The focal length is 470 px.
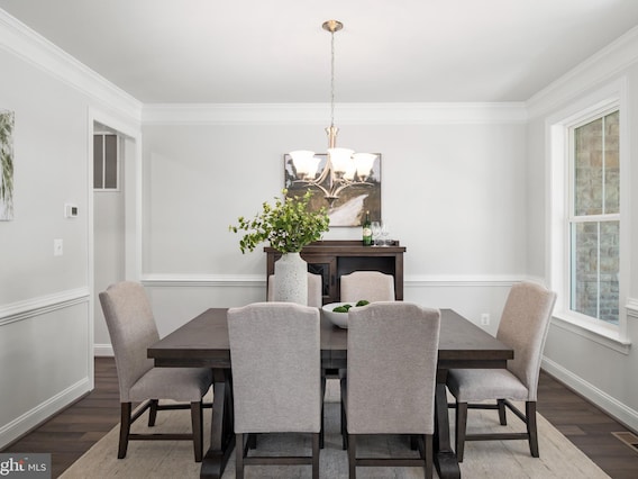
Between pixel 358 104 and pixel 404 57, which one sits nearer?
pixel 404 57

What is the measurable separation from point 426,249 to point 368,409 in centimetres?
270

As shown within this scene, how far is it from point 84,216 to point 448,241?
128 inches

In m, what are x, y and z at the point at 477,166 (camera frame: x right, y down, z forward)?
(1.58, -0.72, 4.61)

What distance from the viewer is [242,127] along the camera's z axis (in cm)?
470

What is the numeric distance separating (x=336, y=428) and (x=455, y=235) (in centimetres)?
241

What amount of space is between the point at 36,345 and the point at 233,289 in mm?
1854

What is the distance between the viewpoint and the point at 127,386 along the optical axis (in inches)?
99.3

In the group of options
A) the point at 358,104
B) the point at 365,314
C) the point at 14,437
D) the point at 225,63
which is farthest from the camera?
the point at 358,104

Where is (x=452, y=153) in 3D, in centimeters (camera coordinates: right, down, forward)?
(133, -85, 462)

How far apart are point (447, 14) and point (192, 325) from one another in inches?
92.8

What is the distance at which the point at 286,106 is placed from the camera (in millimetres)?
4628

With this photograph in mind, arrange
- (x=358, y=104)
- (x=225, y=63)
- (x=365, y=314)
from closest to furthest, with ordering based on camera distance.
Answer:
(x=365, y=314) < (x=225, y=63) < (x=358, y=104)

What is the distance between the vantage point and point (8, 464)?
2.49 m

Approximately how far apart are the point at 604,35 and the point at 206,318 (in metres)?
3.16

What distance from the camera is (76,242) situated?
3.60 meters

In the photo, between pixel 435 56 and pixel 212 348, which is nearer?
pixel 212 348

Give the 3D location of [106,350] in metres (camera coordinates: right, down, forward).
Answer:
(-2.14, 1.11, 4.77)

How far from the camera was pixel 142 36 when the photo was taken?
10.1 ft

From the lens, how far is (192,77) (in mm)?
3866

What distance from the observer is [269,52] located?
130 inches

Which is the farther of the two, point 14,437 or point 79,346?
point 79,346

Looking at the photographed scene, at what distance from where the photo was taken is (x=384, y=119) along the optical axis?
15.2 ft
